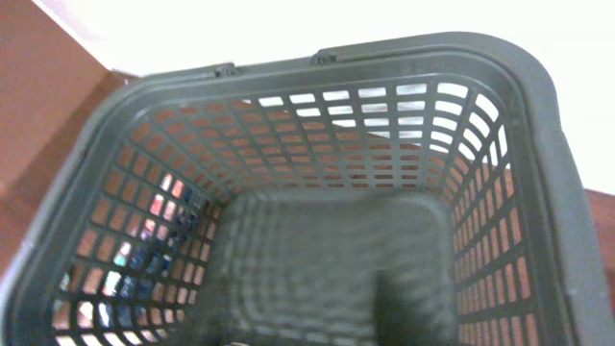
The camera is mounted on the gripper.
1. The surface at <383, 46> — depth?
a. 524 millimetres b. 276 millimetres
b.
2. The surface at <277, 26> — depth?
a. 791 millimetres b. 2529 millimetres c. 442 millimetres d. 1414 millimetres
c.
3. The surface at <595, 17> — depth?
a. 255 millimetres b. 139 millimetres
a.
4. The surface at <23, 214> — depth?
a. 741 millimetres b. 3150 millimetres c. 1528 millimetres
a.
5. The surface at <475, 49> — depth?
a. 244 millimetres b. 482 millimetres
a.
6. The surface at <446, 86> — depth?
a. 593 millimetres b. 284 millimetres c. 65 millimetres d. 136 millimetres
b.
